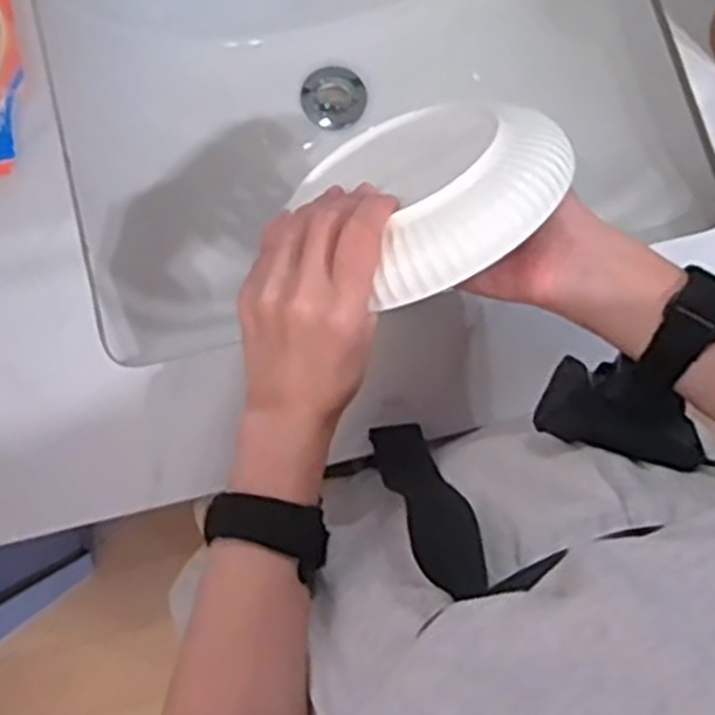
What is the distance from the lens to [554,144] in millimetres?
444

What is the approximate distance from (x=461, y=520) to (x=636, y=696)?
0.518ft

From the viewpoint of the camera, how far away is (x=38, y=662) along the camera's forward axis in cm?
135.1

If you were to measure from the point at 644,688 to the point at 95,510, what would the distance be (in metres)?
0.38

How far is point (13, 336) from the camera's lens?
0.56 metres

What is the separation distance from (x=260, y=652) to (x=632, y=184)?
0.49 metres

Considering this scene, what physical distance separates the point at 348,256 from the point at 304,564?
0.487ft

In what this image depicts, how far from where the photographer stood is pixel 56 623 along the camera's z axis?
1349 millimetres

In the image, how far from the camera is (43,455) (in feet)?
1.80

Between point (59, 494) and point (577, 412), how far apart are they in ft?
1.05

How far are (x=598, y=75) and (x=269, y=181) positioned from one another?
28.7cm

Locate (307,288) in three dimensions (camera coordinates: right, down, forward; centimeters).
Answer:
(-2.5, -3.4, 41.3)

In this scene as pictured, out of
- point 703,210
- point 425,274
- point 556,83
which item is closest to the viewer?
point 425,274

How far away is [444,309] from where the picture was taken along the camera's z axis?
0.59m

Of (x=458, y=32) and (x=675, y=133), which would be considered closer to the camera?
(x=675, y=133)

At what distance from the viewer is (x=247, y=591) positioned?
0.40 meters

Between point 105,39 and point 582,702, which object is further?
point 105,39

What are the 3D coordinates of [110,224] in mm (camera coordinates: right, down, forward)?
(-186, -100, 623)

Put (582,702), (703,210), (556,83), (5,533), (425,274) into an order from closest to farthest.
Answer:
(582,702), (425,274), (5,533), (703,210), (556,83)

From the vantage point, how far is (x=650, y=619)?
0.872 feet

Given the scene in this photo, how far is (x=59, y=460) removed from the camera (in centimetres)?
54.8

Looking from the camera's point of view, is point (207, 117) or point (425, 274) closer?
point (425, 274)

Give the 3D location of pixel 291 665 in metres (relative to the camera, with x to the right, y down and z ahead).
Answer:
(-0.031, 0.138, 0.401)
